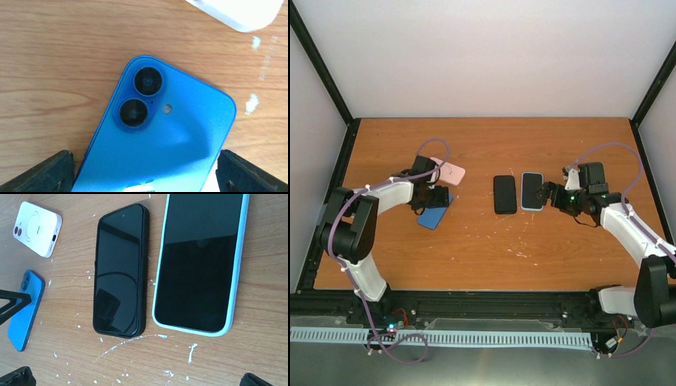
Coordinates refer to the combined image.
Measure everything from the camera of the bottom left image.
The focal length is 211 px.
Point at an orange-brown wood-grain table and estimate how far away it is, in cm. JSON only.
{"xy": [264, 361], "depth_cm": 16.3}
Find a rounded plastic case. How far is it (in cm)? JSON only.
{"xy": [38, 229], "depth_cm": 36.9}
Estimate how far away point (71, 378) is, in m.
0.302
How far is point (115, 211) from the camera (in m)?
0.255
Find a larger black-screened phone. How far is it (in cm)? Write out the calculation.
Pixel: (199, 253)
Opposite edges: (160, 248), (240, 259)
Apparent size = sqrt((240 - 160)^2 + (259 - 248)^2) = 81 px
Actual size ≈ 7.6 cm
Depth = focal length * actual size / apparent size = 211 * 7.6 / 81 = 19.8 cm
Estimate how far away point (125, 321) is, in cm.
23.4
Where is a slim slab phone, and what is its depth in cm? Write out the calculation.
Pixel: (120, 270)
Opposite edges: (118, 336), (123, 207)
Apparent size = sqrt((123 - 118)^2 + (336 - 207)^2) = 129 px
Actual size ≈ 15.1 cm
Depth = focal length * actual size / apparent size = 211 * 15.1 / 129 = 24.7 cm
